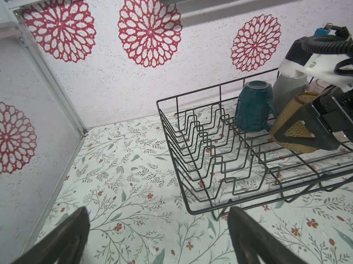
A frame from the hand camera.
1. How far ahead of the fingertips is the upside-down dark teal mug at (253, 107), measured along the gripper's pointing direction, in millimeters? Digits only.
295
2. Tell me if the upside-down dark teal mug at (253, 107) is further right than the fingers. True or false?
true
